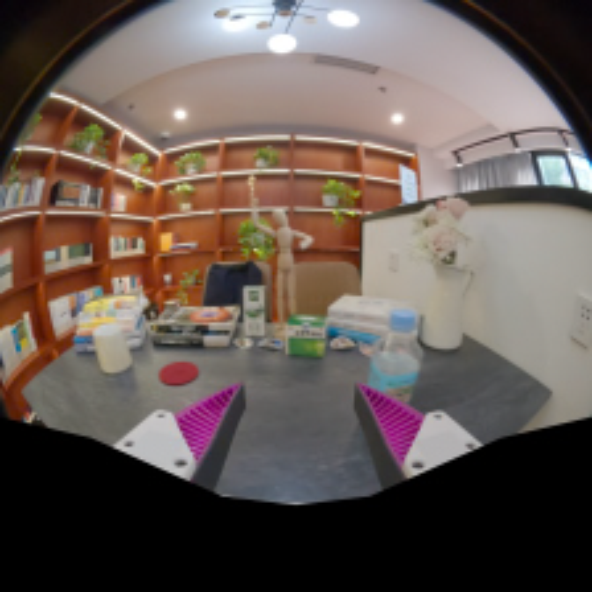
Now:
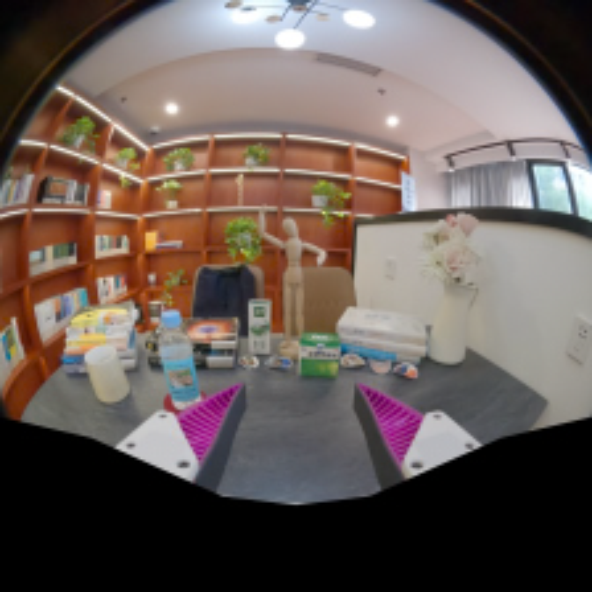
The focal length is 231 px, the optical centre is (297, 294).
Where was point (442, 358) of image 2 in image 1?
[436, 343]
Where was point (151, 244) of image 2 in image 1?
[167, 245]
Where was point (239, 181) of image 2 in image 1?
[250, 182]
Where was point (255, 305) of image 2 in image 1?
[249, 289]
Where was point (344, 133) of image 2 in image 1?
[352, 133]
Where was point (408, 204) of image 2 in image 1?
[408, 197]
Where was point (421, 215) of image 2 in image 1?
[419, 205]
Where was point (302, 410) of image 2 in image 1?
[283, 383]
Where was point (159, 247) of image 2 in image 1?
[175, 248]
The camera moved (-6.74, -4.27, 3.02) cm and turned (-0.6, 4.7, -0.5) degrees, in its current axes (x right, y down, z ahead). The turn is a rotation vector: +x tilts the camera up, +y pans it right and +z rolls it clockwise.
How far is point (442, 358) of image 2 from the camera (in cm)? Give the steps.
Match in image 1: (436, 343)
Lens distortion: too large to triangulate
Estimated depth: about 48.2 cm
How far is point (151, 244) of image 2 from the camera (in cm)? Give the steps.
Match in image 1: (167, 245)
Lens distortion: too large to triangulate
Estimated depth: about 212.3 cm
